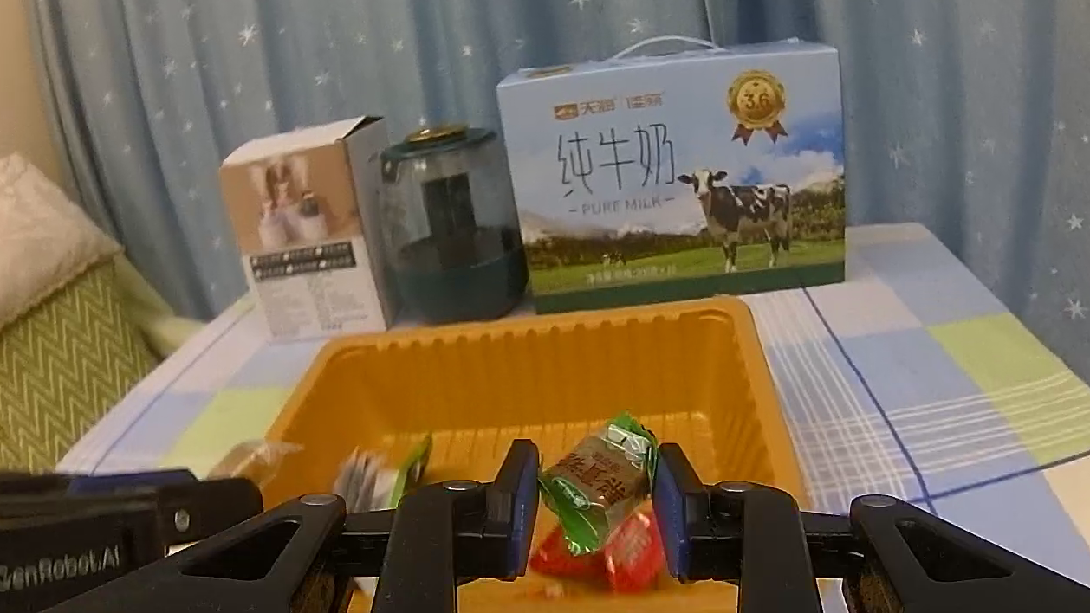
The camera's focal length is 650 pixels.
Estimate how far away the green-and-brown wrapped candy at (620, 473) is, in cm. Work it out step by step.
Physical span ~ 2.8 cm
Edge pixels: (558, 521), (657, 446)
Apparent span = sqrt((657 - 558)**2 + (521 - 446)**2) = 124 px
Depth = focal length * physical span / apparent span = 650 * 2.8 / 124 = 14.7 cm
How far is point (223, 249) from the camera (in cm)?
115.9
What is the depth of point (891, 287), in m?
0.528
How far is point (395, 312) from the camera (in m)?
0.603
